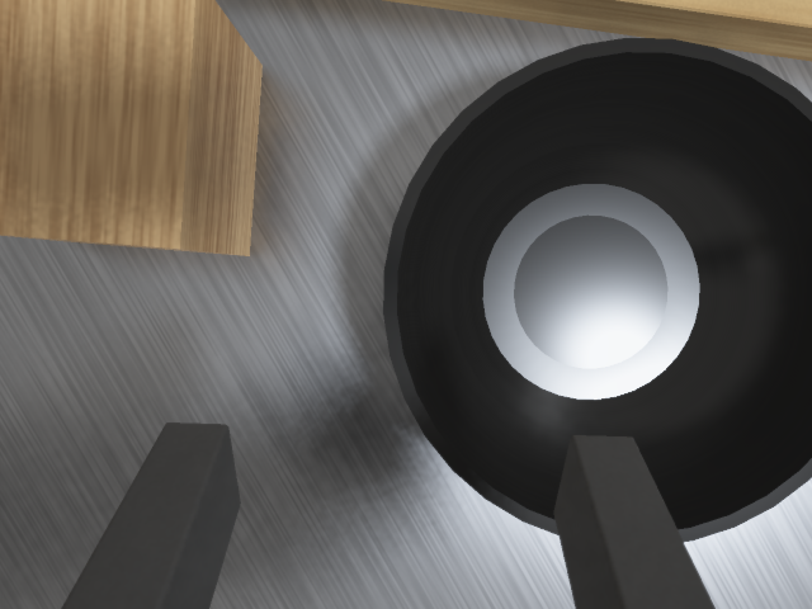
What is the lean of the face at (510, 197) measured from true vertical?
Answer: 53°
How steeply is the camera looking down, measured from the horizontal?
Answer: 87°
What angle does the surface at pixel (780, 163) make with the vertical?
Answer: 21°
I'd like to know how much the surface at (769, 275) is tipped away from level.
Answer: 48°
